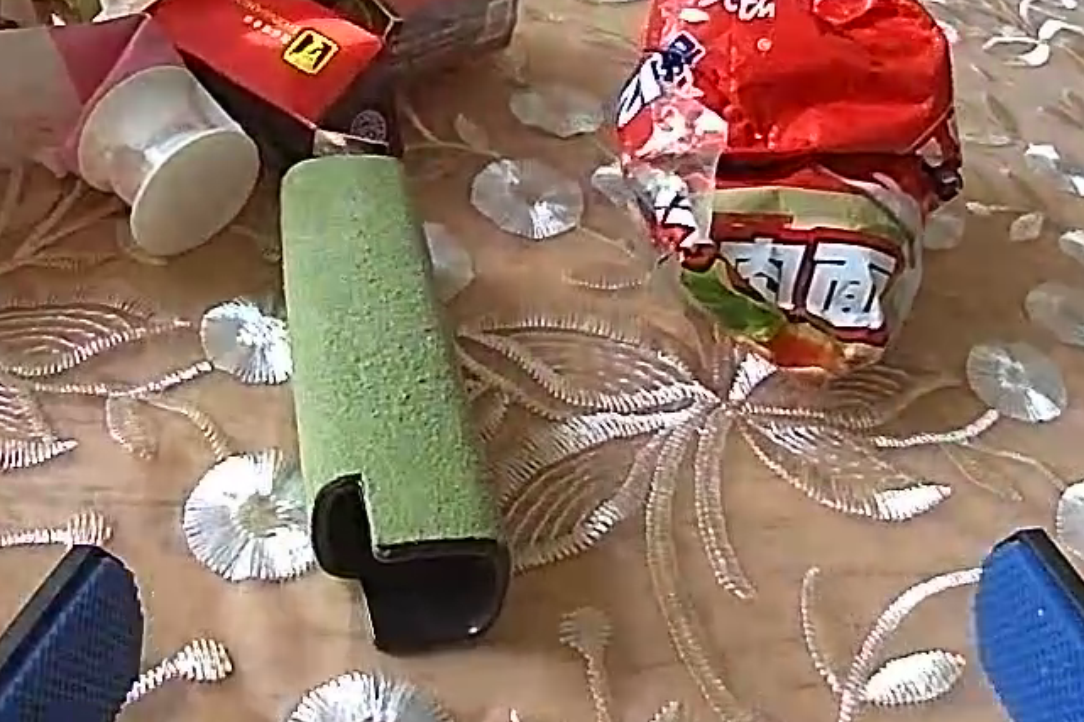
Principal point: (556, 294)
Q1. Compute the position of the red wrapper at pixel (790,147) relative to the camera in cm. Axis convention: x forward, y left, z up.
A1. (18.9, -4.3, 2.3)

